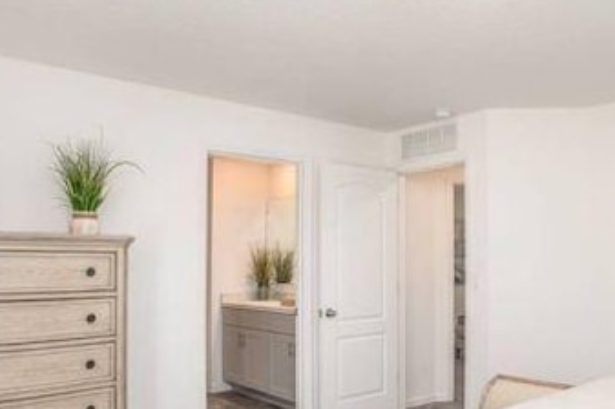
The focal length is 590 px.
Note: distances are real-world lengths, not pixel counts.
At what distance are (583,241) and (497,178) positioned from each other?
2.53 ft

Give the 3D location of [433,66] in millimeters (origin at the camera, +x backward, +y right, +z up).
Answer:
(-3258, 706, 763)

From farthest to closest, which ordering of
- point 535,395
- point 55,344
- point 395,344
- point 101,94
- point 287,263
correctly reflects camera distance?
1. point 287,263
2. point 395,344
3. point 101,94
4. point 55,344
5. point 535,395

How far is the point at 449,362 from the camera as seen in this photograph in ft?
17.6

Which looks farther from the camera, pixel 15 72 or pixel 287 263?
pixel 287 263

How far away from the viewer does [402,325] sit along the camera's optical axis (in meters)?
4.80

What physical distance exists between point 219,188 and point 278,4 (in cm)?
369

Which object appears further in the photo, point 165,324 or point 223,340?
point 223,340

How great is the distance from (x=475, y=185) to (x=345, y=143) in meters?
1.16

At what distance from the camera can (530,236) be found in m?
3.94

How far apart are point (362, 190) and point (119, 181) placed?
1767 millimetres

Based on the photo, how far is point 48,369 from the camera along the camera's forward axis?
305 centimetres

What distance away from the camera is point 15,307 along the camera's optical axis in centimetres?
301

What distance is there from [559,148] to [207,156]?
2432 millimetres

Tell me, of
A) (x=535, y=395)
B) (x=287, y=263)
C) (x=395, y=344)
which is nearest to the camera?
(x=535, y=395)

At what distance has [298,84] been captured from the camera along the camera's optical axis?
373cm

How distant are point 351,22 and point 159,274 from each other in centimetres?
203

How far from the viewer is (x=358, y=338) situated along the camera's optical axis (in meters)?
4.54

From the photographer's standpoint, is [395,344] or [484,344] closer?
[484,344]

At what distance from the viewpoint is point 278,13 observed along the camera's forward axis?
269 cm

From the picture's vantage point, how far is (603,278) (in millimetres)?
3828

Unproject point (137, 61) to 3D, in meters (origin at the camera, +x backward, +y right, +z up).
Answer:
(-3.45, -0.88, 0.76)

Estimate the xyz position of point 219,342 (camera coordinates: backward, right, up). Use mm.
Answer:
(-6048, -842, -1384)
